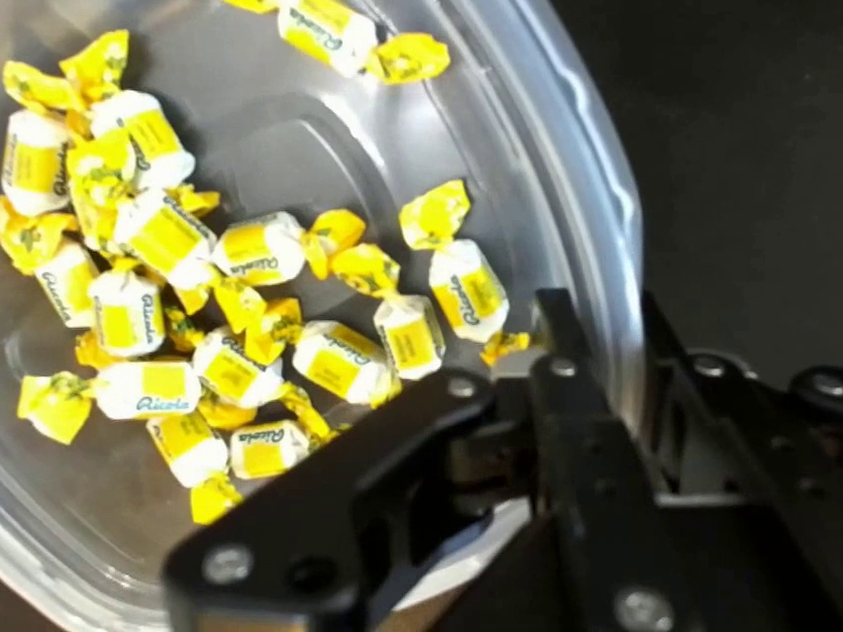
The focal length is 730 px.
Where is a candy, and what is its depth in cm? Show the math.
Location: (192, 450)
Edges: (175, 416), (208, 478)
Size in pixels = sqrt((208 - 175)^2 + (478 - 416)^2) = 70 px
Actual size ≈ 2.1 cm
Distance from the camera = focal length * actual size / size in pixels = 730 * 2.1 / 70 = 21.9 cm
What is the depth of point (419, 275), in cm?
21.0
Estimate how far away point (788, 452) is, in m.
0.097
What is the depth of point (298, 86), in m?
0.200
